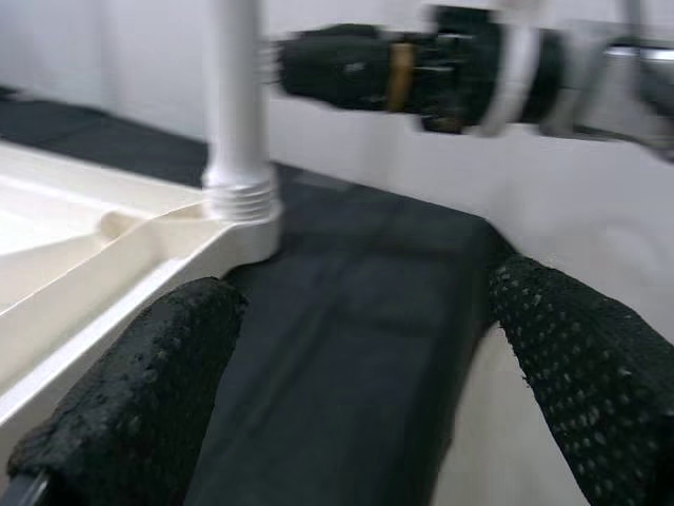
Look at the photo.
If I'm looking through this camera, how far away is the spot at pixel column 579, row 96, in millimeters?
213 mm
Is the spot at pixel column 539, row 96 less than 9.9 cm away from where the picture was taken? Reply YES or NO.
NO
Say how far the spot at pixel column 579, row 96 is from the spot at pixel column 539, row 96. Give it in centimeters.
1.9 cm
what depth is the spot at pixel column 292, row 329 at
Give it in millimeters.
297 mm
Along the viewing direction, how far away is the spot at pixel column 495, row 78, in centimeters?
21.1 cm
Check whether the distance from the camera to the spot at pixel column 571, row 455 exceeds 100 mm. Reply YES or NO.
NO
